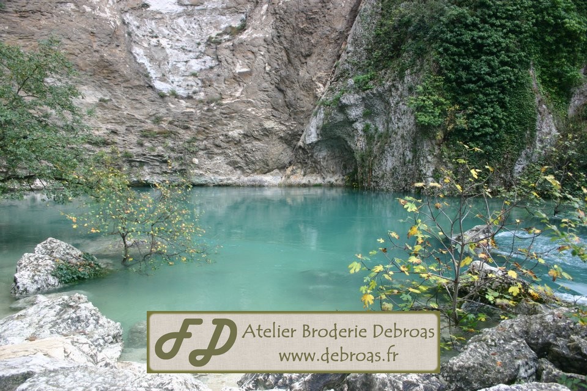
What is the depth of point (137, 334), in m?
4.602
